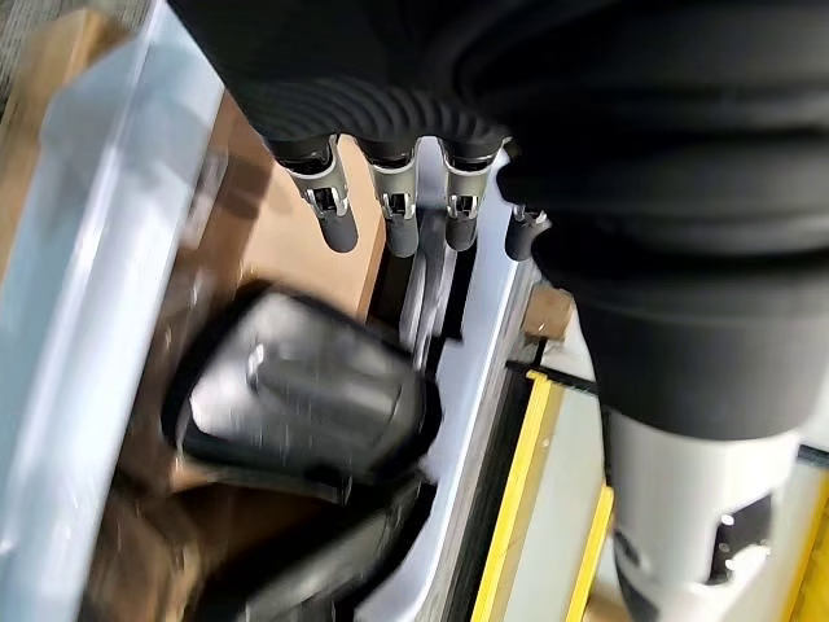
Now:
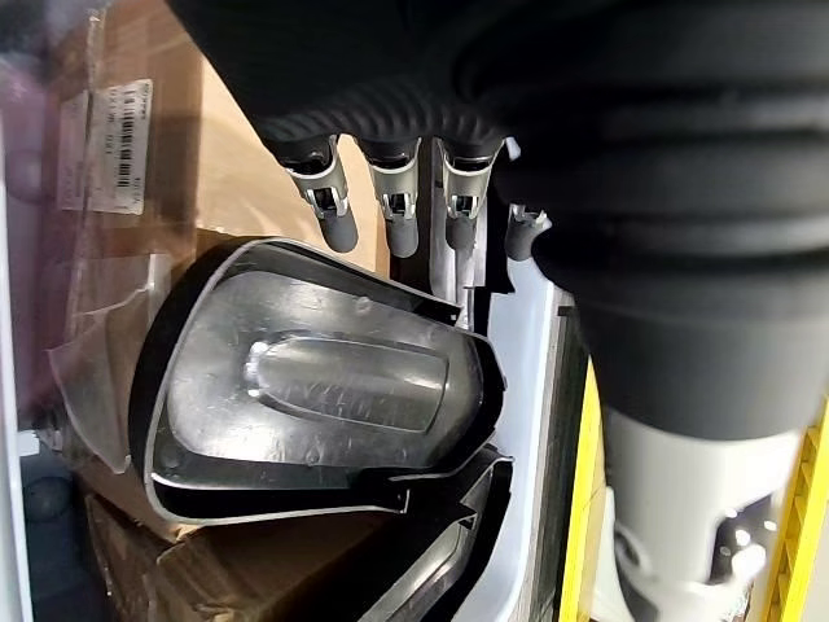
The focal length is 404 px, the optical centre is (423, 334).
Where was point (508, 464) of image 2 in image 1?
[433, 488]
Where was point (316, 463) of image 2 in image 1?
[283, 451]
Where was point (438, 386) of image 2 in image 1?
[387, 412]
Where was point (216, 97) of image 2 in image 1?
[276, 175]
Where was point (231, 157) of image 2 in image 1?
[276, 216]
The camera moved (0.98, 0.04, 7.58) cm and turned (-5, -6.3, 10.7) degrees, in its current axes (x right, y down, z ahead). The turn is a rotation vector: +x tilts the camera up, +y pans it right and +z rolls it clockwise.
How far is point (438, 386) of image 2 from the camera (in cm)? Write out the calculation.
Same point in image 1: (387, 412)
Lens distortion: small
Without the rotation = (387, 412) rotated by (5, 6.3, -10.7) degrees = (443, 377)
Disparity in y = 377 - 386 = -9 px, too small to triangulate
Estimated depth: about 30.5 cm
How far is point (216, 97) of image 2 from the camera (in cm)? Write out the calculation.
Same point in image 1: (276, 175)
Lens distortion: small
Without the rotation = (276, 175) rotated by (5, 6.3, -10.7) degrees = (290, 166)
Disparity in x = 290 - 216 = 74 px
Pixels from centre = 290 - 423 = -133 px
Depth = (focal length * move right - pixels from centre * move ahead) / disparity = (404 * 0.98 - (-133) * 7.58) / 74 = (395.92 - (-1008.14)) / 74 = 1404.06 / 74 = 19.0 cm
